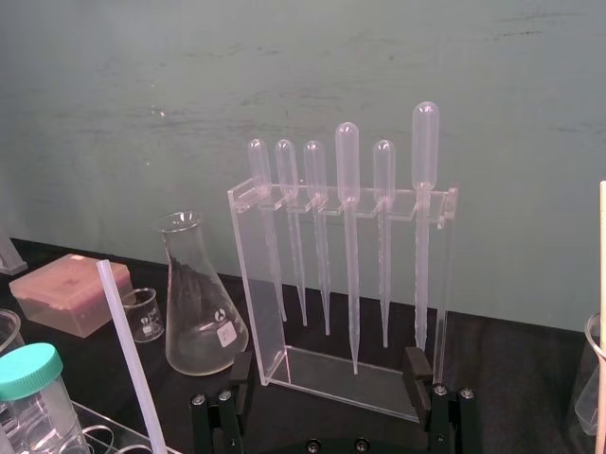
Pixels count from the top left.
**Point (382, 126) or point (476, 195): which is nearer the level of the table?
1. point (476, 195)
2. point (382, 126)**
1. point (476, 195)

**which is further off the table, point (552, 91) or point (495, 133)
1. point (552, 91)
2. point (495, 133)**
1. point (552, 91)

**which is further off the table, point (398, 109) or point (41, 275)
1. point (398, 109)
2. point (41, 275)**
1. point (398, 109)

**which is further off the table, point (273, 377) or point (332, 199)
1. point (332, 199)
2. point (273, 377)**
1. point (332, 199)

